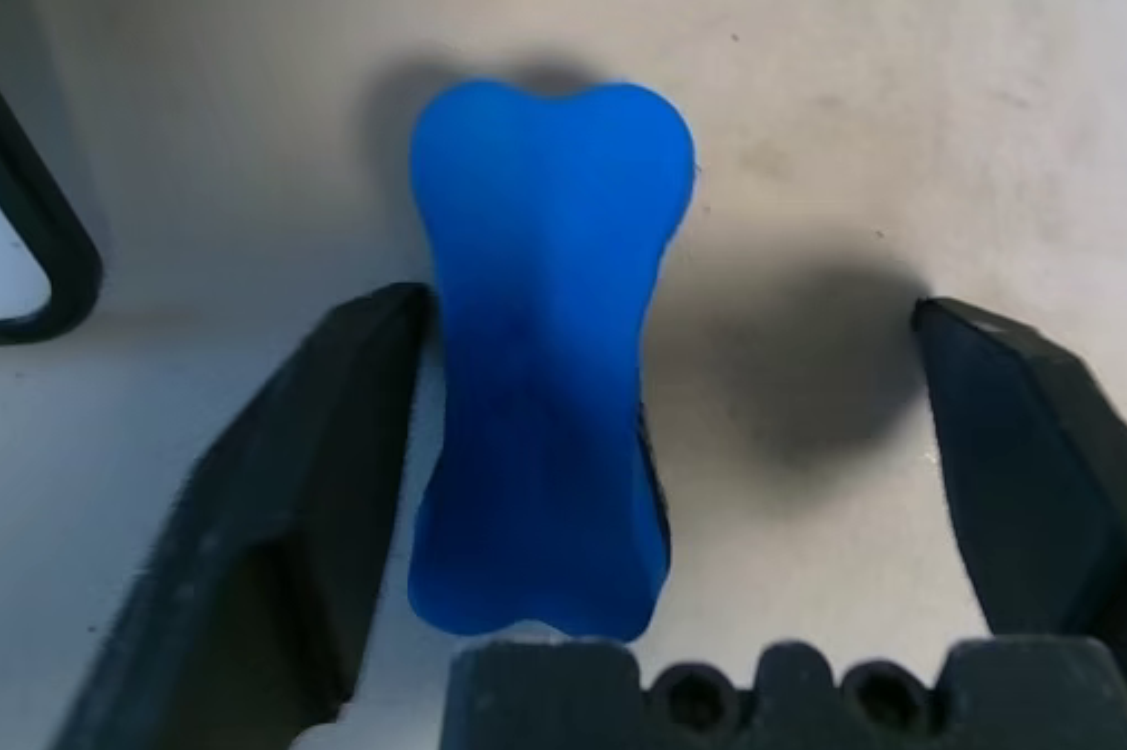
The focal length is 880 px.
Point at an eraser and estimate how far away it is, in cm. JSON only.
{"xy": [544, 372], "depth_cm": 11.8}
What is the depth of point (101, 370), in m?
0.132
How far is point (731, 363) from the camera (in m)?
0.136
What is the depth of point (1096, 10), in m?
0.130
